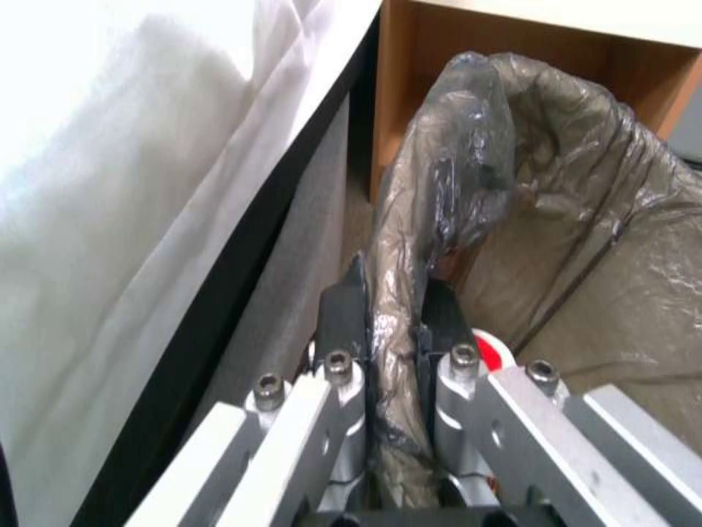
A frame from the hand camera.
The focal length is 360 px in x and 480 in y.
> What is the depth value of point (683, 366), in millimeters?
~195 mm
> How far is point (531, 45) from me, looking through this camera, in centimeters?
~70.1 cm
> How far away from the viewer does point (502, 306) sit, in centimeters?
~24.4 cm
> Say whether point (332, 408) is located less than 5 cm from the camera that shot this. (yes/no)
No
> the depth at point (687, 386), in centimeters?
~19.4 cm
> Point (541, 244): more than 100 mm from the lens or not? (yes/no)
Yes
